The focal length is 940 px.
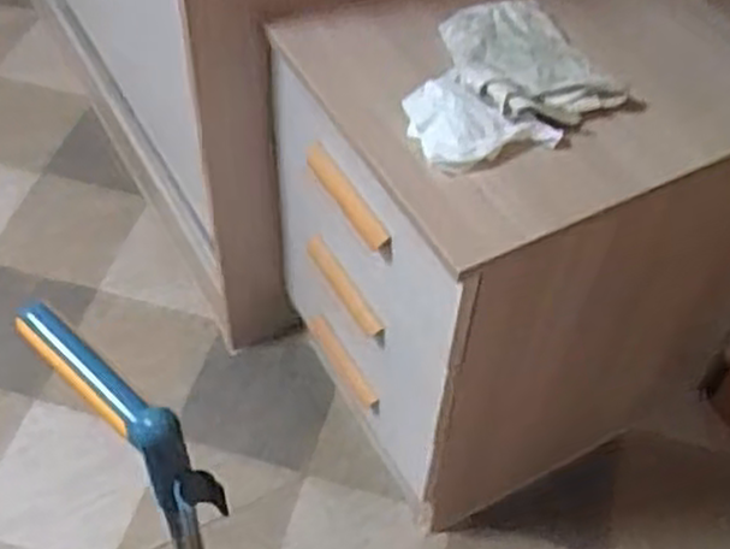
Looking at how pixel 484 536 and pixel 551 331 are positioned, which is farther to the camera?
pixel 484 536

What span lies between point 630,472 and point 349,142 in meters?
0.661

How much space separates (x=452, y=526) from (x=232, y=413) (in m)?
0.395

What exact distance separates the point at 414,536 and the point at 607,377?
0.353m

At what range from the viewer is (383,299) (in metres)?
1.138

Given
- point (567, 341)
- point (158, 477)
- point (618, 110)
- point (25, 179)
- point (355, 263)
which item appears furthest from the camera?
point (25, 179)

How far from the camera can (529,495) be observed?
1.330 metres

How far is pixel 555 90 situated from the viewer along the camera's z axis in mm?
905

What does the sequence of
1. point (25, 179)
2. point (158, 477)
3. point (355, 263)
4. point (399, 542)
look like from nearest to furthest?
1. point (158, 477)
2. point (355, 263)
3. point (399, 542)
4. point (25, 179)

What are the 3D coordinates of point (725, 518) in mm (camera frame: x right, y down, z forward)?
(492, 332, 1290)

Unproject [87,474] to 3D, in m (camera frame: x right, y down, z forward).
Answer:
(-0.406, 0.292, 1.363)

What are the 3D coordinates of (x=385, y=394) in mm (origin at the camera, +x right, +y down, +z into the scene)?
(26, 151, 1188)

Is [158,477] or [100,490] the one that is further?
[100,490]

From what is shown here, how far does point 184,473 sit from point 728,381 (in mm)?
1034

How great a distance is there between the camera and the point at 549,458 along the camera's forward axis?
1.322 meters

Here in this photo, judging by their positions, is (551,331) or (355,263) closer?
(551,331)

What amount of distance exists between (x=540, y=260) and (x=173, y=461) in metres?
0.486

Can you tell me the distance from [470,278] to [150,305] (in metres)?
0.863

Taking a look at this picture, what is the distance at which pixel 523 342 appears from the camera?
0.984m

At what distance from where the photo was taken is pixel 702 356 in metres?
1.287

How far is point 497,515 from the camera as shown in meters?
1.322

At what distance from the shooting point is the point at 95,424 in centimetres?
138.9

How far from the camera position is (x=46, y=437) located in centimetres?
138.6
